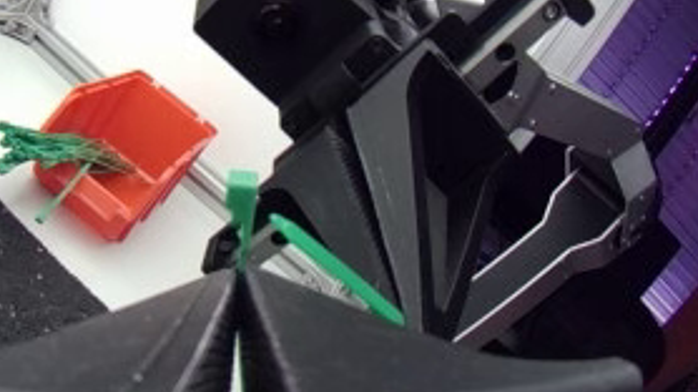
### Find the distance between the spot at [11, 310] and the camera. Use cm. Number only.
41.3

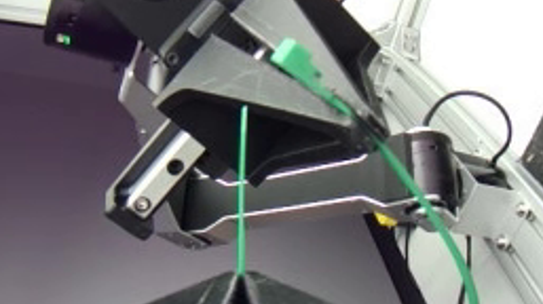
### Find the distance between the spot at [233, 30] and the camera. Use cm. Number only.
17.4

